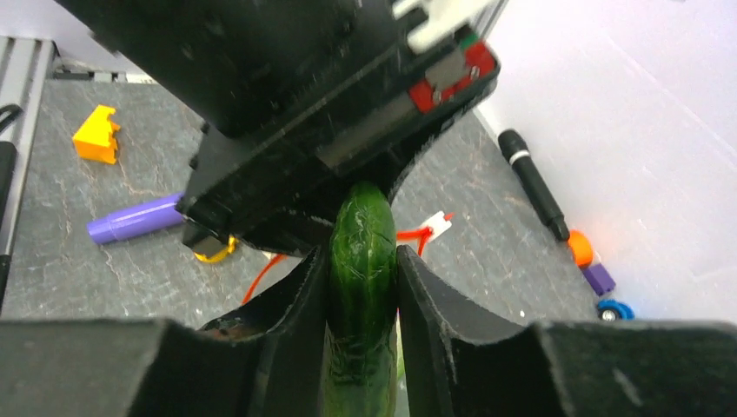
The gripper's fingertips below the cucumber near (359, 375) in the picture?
no
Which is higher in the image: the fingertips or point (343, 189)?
point (343, 189)
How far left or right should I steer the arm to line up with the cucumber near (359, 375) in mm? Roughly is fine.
1 mm left
